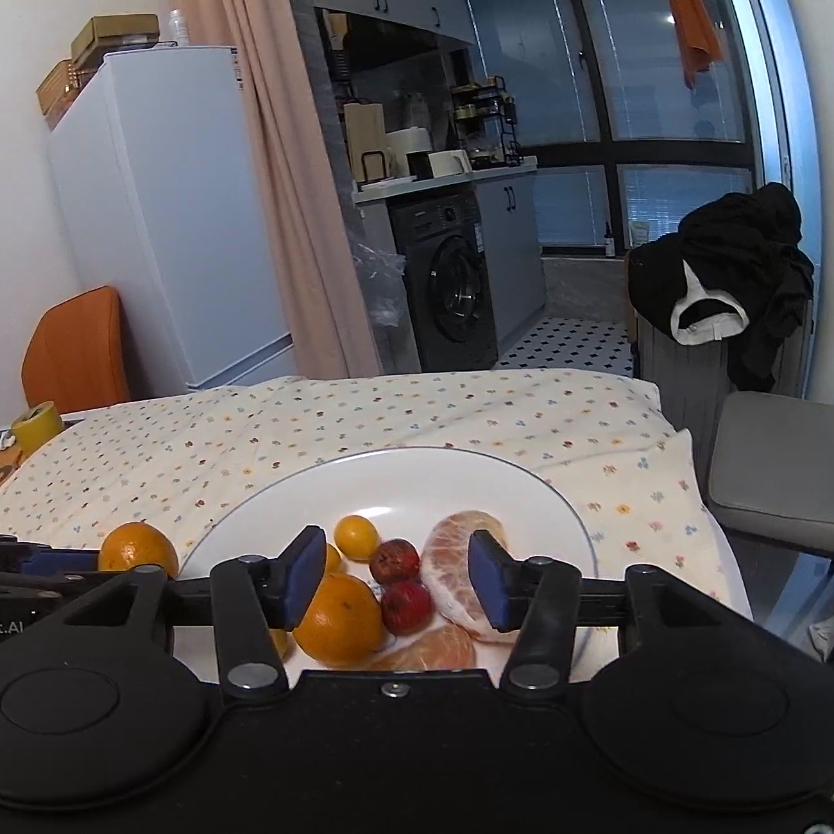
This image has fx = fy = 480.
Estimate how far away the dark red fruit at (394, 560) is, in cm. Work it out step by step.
Physical size ≈ 2.4 cm
Endpoints: (369, 567), (418, 555)
Size in the image = √((418 - 369)² + (567 - 555)²) = 50 px
Depth = focal length · physical size / size in the image = 480 · 2.4 / 50 = 23.0 cm
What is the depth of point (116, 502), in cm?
37.6
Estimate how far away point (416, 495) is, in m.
0.278
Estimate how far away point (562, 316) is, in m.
2.602
